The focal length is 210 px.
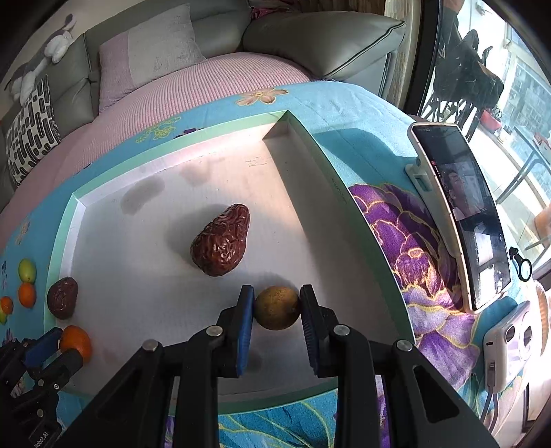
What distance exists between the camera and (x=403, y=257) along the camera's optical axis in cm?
13.5

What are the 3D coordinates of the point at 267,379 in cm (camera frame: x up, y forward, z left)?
(-8.7, 10.8, 0.4)

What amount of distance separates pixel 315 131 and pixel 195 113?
0.651ft

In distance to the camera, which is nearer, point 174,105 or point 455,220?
point 455,220

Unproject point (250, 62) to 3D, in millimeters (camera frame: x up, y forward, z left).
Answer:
(436, 391, 60)

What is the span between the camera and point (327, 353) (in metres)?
0.07

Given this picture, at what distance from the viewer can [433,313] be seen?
11.2 centimetres

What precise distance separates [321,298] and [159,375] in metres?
0.10

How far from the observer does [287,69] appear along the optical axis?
36.7 cm

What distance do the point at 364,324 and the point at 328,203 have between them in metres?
0.09

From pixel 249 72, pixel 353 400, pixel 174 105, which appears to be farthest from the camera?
pixel 249 72

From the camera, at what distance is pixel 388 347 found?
0.07m

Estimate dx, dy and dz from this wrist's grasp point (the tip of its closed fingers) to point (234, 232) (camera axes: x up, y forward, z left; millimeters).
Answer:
(40, 4, 26)

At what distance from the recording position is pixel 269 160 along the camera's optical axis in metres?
0.20

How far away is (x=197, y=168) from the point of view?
0.663 ft

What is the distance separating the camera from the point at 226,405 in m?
0.09

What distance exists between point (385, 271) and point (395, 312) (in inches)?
0.98

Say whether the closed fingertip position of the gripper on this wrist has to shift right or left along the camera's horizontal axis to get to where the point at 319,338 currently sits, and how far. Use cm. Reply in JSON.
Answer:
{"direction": "right", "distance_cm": 1.7}

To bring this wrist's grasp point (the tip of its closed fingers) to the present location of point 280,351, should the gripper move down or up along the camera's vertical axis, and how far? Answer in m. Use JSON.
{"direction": "down", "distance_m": 0.033}

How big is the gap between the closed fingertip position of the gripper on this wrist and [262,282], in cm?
1.4

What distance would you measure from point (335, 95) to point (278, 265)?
0.949ft

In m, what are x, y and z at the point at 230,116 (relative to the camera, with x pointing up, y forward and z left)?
(0.167, 0.256, 0.061)

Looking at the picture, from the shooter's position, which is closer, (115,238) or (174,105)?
(115,238)

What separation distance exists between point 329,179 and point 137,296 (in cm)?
17.8

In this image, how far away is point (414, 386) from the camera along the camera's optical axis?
0.04 meters

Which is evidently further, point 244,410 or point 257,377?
point 257,377

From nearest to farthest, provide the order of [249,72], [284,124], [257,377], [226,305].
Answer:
[257,377] < [226,305] < [284,124] < [249,72]
